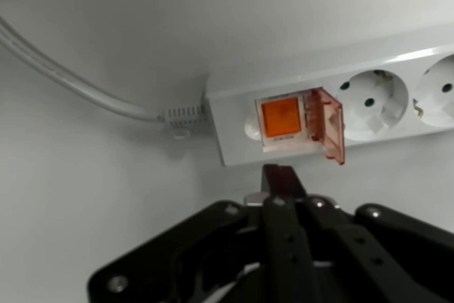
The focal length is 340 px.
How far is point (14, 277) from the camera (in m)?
0.33
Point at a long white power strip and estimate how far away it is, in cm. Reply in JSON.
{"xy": [419, 82], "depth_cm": 19.2}
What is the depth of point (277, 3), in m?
0.20
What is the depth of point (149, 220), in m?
0.29
